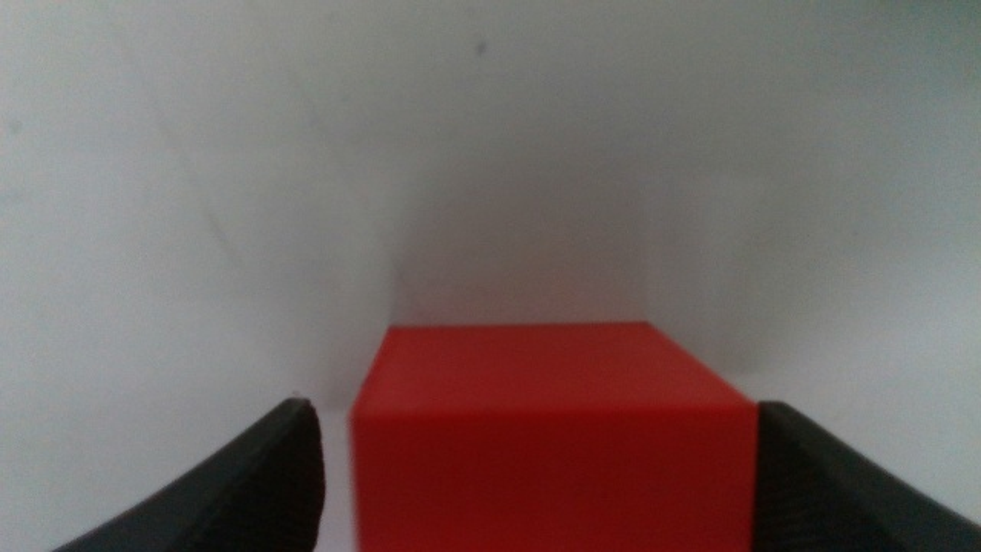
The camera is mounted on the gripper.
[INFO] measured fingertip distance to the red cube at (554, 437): 0.029 m
